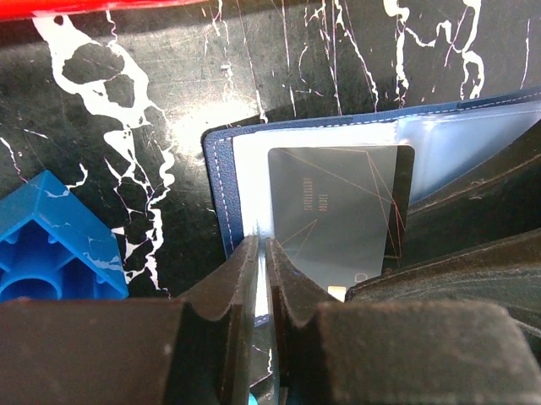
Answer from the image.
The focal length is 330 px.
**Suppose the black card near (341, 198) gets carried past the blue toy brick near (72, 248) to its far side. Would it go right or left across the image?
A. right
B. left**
B

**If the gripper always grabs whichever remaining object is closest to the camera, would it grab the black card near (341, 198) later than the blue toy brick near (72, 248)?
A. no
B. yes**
B

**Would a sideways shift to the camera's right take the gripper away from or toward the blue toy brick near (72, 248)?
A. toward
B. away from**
B

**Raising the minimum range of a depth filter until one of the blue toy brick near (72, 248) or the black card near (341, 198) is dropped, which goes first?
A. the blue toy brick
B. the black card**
A

